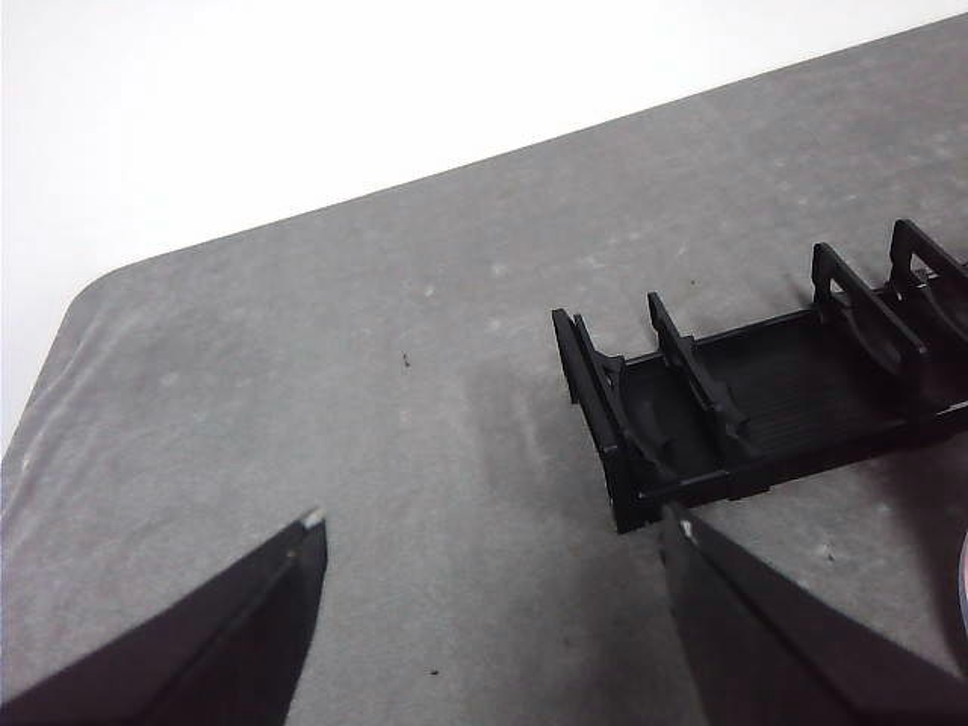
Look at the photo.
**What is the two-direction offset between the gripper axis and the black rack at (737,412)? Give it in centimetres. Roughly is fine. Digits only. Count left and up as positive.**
(-15, -11)

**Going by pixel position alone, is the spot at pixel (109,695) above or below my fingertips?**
below

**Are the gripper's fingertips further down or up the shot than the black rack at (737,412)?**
down

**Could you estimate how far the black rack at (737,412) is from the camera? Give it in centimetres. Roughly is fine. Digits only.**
43

